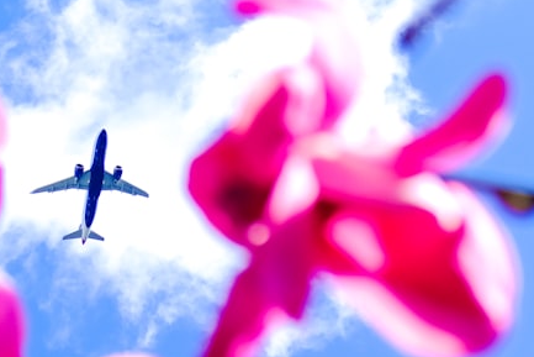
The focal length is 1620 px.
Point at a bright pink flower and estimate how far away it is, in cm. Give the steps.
Pixel: (355, 218)
Edge pixels: (211, 147), (514, 295)
Size in pixels = √((514 - 211)² + (295 - 147)²) = 337 px
Real size ≈ 15.5 cm
Distance = focal length × real size / size in pixels = 1620 × 15.5 / 337 = 74.5 cm
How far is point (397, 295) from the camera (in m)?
0.752
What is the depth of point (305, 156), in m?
0.752
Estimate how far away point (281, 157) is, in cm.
74.9
